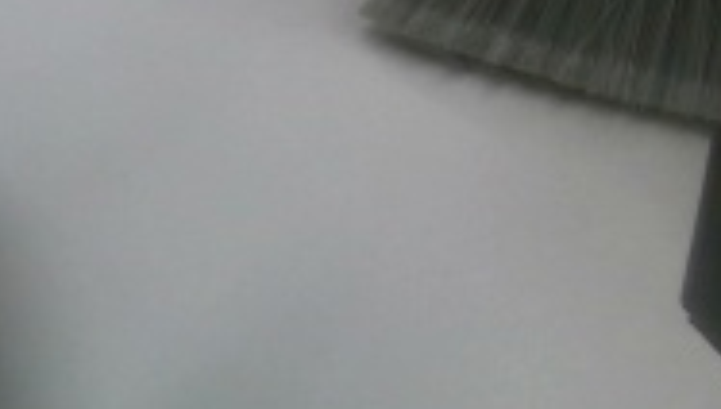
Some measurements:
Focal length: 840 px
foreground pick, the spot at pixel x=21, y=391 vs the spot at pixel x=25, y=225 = the spot at pixel x=21, y=391
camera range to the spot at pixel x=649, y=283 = 0.235 m
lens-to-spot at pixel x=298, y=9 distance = 0.288 m
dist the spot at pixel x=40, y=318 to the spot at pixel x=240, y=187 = 0.065 m
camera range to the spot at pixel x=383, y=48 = 0.281 m
